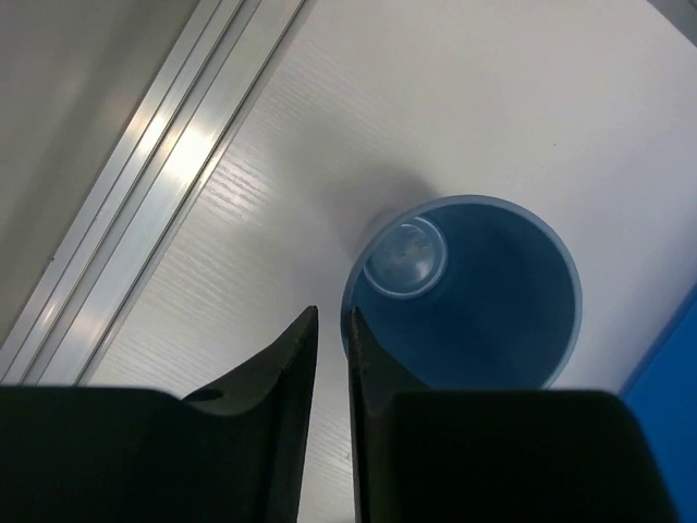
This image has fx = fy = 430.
Verify: point (676, 341) has smaller depth from the camera than point (195, 147).
[A] No
[B] Yes
=> [A]
How far does the camera sit from point (394, 121)?
[A] 3.7 centimetres
[B] 26.3 centimetres
[C] 7.1 centimetres
[D] 13.7 centimetres
=> [B]
Distance from point (394, 121) to point (195, 147)?
[A] 24.7 centimetres
[B] 12.1 centimetres
[C] 2.9 centimetres
[D] 5.9 centimetres
=> [B]
how far between point (4, 245) and point (676, 341)
[A] 80.8 centimetres
[B] 43.6 centimetres
=> [B]
Do you think point (4, 245) or point (386, 376) is closer to the camera?
[A] point (4, 245)
[B] point (386, 376)
=> [B]
Identify whichever of point (172, 236) and point (548, 434) lies farther from the camera.
[A] point (172, 236)
[B] point (548, 434)
=> [A]
Between point (172, 236) and point (548, 434), what's the distance?
[A] 17.2 centimetres
[B] 25.8 centimetres
[C] 11.4 centimetres
=> [B]
